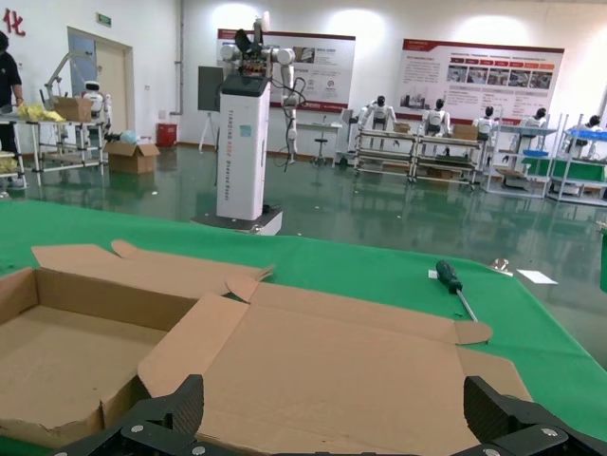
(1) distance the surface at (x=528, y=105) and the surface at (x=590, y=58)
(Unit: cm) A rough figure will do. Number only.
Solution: 99
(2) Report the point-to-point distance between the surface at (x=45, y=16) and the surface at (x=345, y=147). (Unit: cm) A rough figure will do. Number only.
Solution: 427
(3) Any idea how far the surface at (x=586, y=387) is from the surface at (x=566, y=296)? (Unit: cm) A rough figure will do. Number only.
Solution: 246
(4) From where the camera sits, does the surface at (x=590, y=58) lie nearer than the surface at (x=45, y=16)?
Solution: no
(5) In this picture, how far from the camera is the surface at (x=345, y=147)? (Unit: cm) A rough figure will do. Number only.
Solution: 602
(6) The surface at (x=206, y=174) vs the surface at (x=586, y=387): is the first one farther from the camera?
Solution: yes
